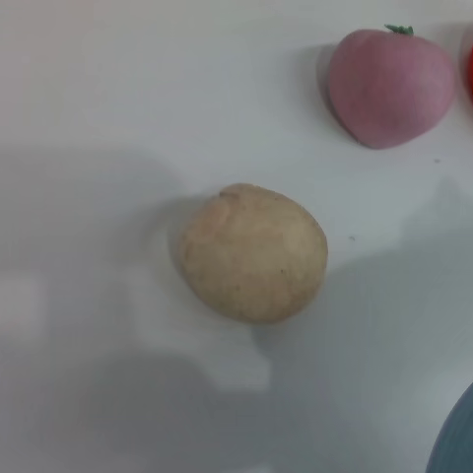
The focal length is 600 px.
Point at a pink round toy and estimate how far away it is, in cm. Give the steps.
Position in the image: (391, 79)
Opposite edges: (335, 109), (445, 54)
Size in the image = √((445 − 335)² + (109 − 54)²) = 123 px
True size ≈ 6.0 cm
Depth = focal length × true size ÷ size in the image = 600 × 6.0 ÷ 123 = 29.3 cm
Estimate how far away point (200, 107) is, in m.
0.29
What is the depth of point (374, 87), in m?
0.29
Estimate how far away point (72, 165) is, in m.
0.26
